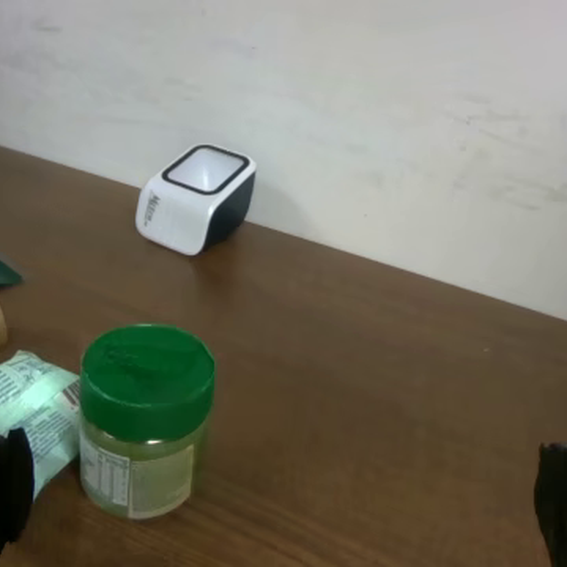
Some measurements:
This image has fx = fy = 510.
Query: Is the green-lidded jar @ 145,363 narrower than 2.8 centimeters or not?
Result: No.
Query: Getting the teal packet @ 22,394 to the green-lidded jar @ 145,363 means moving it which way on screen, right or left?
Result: Right.
